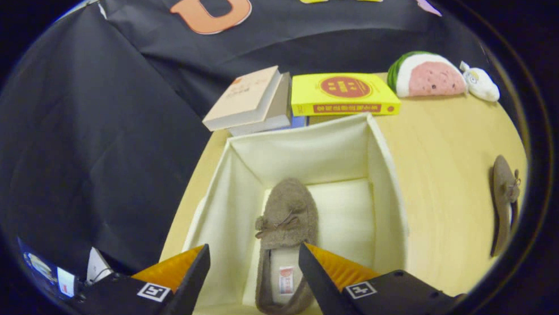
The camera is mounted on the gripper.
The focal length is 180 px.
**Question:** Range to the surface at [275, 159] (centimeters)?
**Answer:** ~25.7 cm

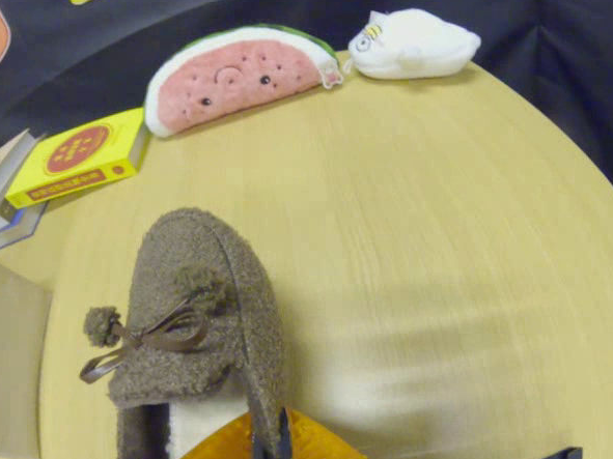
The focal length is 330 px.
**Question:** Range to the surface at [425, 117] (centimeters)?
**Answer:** ~39.9 cm

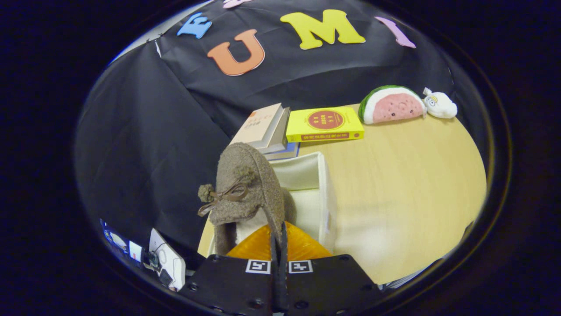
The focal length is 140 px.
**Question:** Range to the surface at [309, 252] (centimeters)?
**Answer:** ~8.3 cm

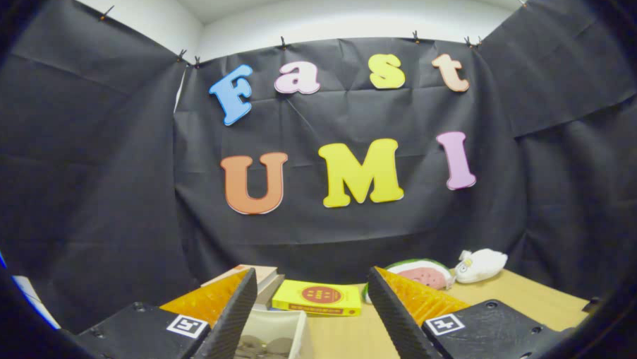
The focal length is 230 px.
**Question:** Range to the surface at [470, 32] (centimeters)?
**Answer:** ~100.5 cm

